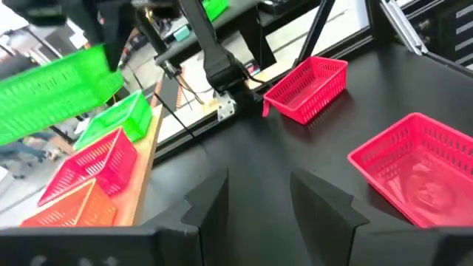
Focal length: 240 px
**Question:** the spot where the red basket at (414, 161) is: what camera-relative move (left/right, up/down, forward/back) gets the green basket at (56, 91) there?
(A) 44.2 cm to the right; 8.4 cm up; 8.5 cm forward (B) 44.2 cm to the left; 8.4 cm up; 8.5 cm forward (C) 44.2 cm to the left; 8.4 cm down; 8.5 cm forward (D) 44.2 cm to the right; 8.4 cm down; 8.5 cm forward
**Answer:** D

**Question:** If the robot picked up the red-pink basket at (99, 155) and carried it over to the green basket at (56, 91), would it move up or down in the image?
(A) up (B) down
**Answer:** A

**Question:** The red basket at (414, 161) is the target. Which way does the red-pink basket at (99, 155) have to move in the image to reach it, right or left?
(A) right (B) left
**Answer:** A

**Question:** i need to know: does the orange basket at (84, 207) go farther from the camera or closer to the camera when it's moved to the red-pink basket at (99, 155)?
(A) closer (B) farther
**Answer:** B

**Question:** To place the orange basket at (84, 207) at the horizontal centre of the image, should we move it left or right?
(A) left (B) right
**Answer:** B

**Question:** Choose down or up: on screen, which way is the red basket at (414, 161) from the orange basket at (84, 207)?
(A) up (B) down
**Answer:** A

